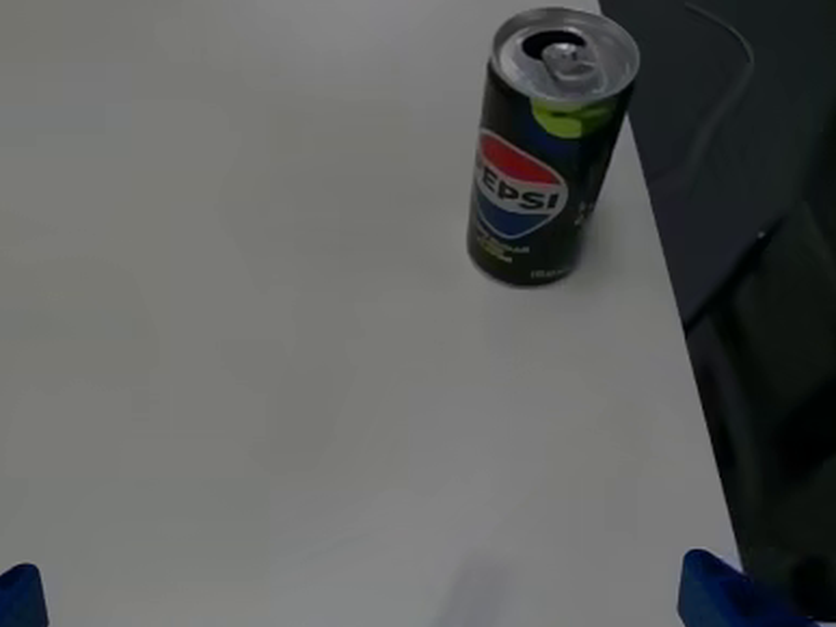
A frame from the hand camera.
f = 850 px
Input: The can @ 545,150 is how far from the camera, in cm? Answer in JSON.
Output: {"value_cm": 30.1}
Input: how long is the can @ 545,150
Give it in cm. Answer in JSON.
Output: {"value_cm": 11.1}
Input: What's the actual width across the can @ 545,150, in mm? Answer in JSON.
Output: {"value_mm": 49}
